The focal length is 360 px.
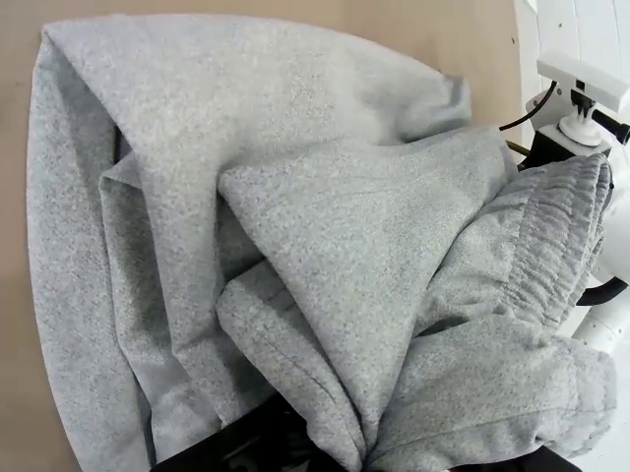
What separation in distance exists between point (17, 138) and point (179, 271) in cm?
6.8

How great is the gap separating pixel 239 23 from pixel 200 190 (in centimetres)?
7.1

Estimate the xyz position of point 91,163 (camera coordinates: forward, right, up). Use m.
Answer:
(0.094, -0.070, 0.024)

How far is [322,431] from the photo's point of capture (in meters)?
0.073

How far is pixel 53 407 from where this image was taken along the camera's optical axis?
92mm

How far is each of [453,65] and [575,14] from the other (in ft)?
4.484

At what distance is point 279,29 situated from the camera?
133mm

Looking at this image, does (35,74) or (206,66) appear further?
(206,66)

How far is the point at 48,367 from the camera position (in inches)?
3.58

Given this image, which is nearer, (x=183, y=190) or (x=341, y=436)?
(x=341, y=436)

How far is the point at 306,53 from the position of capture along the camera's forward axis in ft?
0.471

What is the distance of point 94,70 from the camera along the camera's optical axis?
0.282 ft

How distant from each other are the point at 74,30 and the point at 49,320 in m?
0.091

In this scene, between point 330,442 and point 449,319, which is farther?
point 449,319

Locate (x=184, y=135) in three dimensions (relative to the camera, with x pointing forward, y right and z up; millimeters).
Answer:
(107, -42, 34)

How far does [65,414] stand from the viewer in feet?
0.315

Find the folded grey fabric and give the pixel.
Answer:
[295, 246]

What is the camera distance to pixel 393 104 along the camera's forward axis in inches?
7.83
